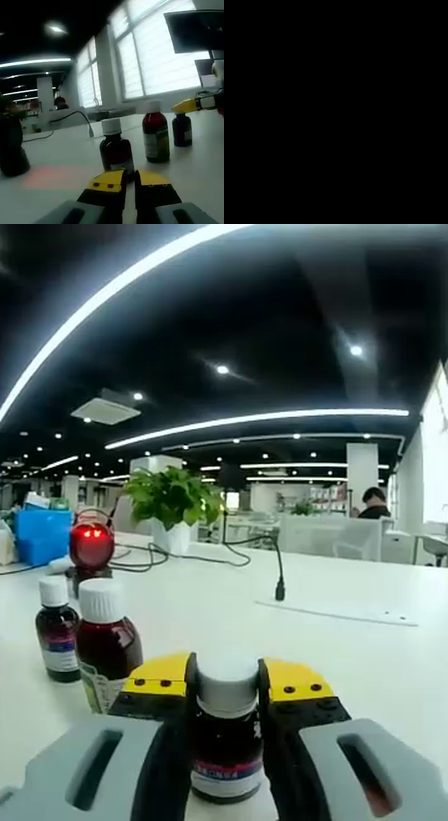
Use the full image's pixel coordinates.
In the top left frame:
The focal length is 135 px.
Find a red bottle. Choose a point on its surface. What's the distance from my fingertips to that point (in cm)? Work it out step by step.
Where the fingertips would meet: pixel (124, 165), depth ≈ 12.4 cm
Red bottle: pixel (156, 136), depth ≈ 23.3 cm
Forward = object depth - fingertip depth = 23.3 - 12.4 = 10.9 cm
Right of the fingertips ≈ 5.5 cm
Down from the fingertips ≈ -0.9 cm
Straight-line distance = √(forward² + right² + down²) = √(10.9² + 5.5² + (-0.9)²) = 12.2 cm
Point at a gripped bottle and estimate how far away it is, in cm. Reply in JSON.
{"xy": [182, 131], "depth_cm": 28.4}
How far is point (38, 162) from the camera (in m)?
0.282
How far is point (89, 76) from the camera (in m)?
3.373
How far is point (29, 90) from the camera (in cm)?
412.2
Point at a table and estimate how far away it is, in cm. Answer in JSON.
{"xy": [48, 180], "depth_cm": 18.9}
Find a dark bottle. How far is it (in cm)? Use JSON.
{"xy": [116, 150], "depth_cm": 18.2}
